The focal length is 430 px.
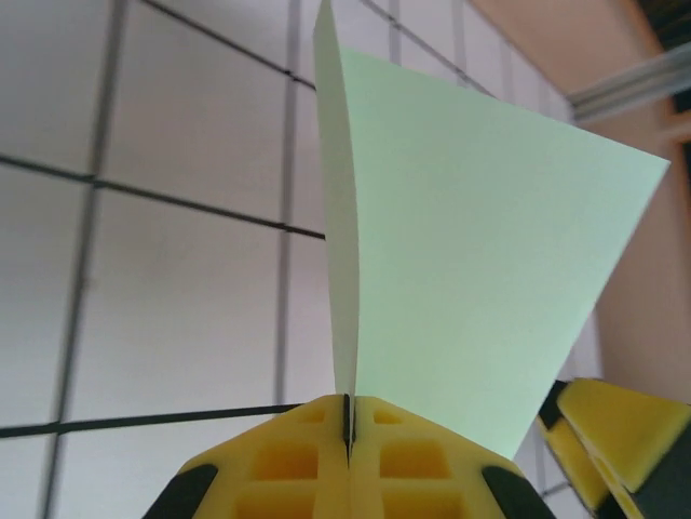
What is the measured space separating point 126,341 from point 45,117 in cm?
9.8

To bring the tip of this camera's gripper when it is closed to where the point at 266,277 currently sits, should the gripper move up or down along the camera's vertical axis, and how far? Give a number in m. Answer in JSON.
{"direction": "up", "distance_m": 0.026}

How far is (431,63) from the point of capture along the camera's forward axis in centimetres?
38.4

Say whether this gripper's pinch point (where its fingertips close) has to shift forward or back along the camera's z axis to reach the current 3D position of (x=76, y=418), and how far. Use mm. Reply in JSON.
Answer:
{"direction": "forward", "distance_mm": 72}

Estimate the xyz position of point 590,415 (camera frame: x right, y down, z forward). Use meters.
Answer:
(0.091, 0.057, 0.156)

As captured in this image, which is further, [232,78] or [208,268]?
[232,78]

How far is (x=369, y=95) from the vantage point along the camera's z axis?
87mm

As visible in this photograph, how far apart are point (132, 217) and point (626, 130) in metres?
0.720

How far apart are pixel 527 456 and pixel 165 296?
0.358 metres

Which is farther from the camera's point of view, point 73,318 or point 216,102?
point 216,102

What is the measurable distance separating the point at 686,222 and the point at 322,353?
589 mm

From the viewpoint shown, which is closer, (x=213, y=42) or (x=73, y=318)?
(x=73, y=318)

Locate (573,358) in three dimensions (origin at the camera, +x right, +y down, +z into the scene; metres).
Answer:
(0.270, 0.113, 0.497)

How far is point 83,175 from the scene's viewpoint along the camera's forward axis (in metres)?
0.180

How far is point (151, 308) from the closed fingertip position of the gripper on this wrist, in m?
0.131

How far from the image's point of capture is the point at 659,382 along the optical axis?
0.565 meters

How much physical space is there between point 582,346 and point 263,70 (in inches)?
19.07

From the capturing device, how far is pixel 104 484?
168 millimetres

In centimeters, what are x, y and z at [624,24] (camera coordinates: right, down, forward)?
(35.3, -29.8, 53.2)

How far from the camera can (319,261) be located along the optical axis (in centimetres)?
26.0

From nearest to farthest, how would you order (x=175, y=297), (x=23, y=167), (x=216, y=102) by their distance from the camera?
(x=23, y=167) < (x=175, y=297) < (x=216, y=102)

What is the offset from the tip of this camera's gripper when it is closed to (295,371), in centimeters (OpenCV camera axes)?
(-2.8, 2.6, 14.3)

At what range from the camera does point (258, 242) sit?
0.767 feet

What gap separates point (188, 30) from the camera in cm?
22.5

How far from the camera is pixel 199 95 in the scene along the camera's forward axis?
22.3cm

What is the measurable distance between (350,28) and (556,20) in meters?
0.350

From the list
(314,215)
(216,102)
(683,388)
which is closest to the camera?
(216,102)
